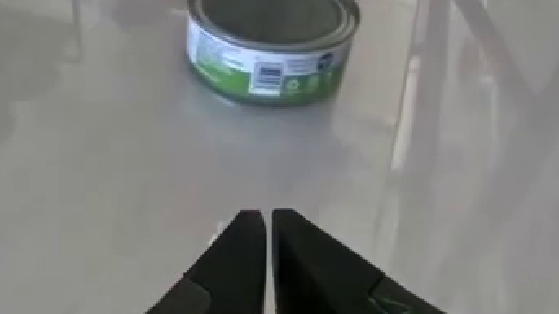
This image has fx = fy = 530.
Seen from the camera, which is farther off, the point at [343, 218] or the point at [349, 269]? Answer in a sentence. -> The point at [343, 218] is more distant.
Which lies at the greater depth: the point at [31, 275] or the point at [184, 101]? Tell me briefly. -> Probably the point at [184, 101].
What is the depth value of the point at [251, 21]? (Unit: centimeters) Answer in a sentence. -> Its depth is about 25.6 centimeters.
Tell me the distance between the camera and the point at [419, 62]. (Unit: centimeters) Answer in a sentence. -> It's roughly 30.7 centimeters from the lens.
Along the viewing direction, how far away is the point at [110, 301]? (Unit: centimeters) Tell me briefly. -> Somewhere near 17.1 centimeters.
